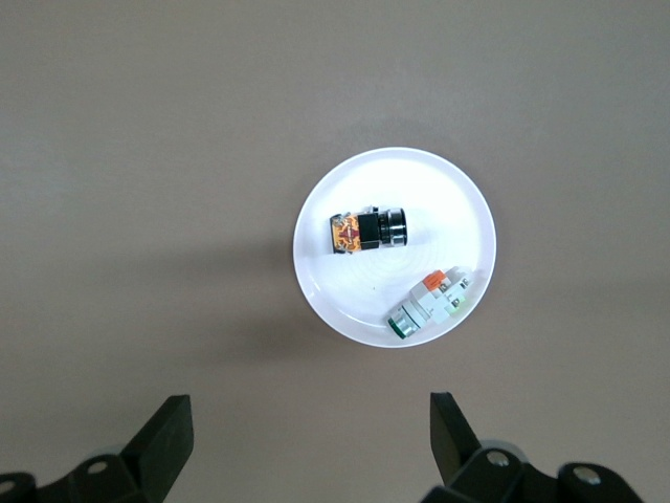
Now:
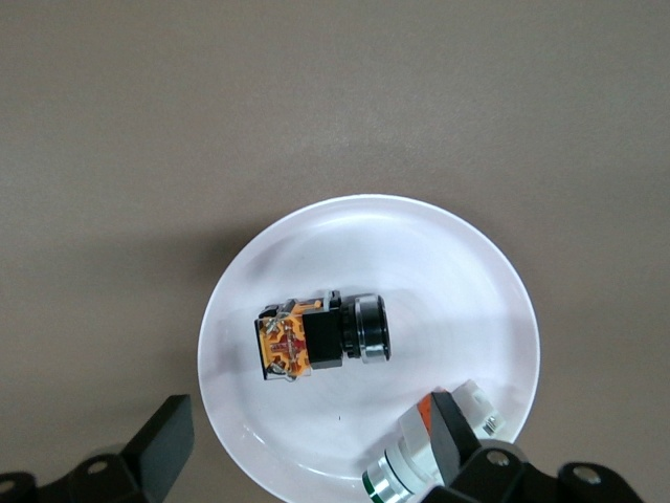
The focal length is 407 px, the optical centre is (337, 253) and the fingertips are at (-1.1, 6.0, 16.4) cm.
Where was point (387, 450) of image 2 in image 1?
[404, 304]
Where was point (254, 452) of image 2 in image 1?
[322, 304]
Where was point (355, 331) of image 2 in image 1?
[387, 227]
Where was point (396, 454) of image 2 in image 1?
[409, 305]
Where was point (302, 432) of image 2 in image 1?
[350, 296]
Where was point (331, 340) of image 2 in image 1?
[373, 231]
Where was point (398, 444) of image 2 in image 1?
[410, 301]
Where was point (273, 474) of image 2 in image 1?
[333, 319]
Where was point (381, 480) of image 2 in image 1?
[400, 320]
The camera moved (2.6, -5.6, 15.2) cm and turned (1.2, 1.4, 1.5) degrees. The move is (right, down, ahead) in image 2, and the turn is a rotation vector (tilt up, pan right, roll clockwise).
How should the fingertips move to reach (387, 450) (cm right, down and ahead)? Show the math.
Match in image 1: (404, 304)
Lens distortion: small
Corrected for the turn = (404, 304) rotated by (-1.2, -1.4, -1.5) degrees = (395, 311)
Disparity in y = 311 − 450 = -139 px
Pixels from centre = 311 − 253 = 58 px
Depth = (focal length × move down − pixels from centre × move ahead) / disparity = (407 × (-5.6) − 58 × 15.2) / (-139) = (-2279.2 − 881.6) / (-139) = -3160.8 / (-139) = 22.7 cm
Right of the camera = (x − centre x) × depth / focal length = (387 − 337) × 22.7 / 407 = 2.8 cm
Down from the camera = (y − centre y) × depth / focal length = (450 − 253) × 22.7 / 407 = 11.0 cm
From the fingertips = (right, down, depth) − fingertips = (2.8, 11.0, 22.7) − (-1.1, 6.0, 16.4) = (3.9, 5.0, 6.3) cm
Is that point where the fingertips would close? no
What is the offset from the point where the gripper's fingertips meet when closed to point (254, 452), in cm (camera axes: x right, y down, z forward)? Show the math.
Match in image 1: (322, 304)
Lens distortion: small
Corrected for the turn = (322, 304) rotated by (-1.2, -1.4, -1.5) degrees = (313, 313)
Disparity in y = 313 − 452 = -139 px
Pixels from centre = 313 − 253 = 60 px
Depth = (focal length × move down − pixels from centre × move ahead) / disparity = (407 × (-5.6) − 60 × 15.2) / (-139) = (-2279.2 − 912) / (-139) = -3191.2 / (-139) = 23.0 cm
Right of the camera = (x − centre x) × depth / focal length = (254 − 337) × 23.0 / 407 = -4.7 cm
Down from the camera = (y − centre y) × depth / focal length = (452 − 253) × 23.0 / 407 = 11.2 cm
From the fingertips = (right, down, depth) − fingertips = (-4.7, 11.2, 23.0) − (-1.1, 6.0, 16.4) = (-3.6, 5.2, 6.6) cm
Is that point where the fingertips would close? no
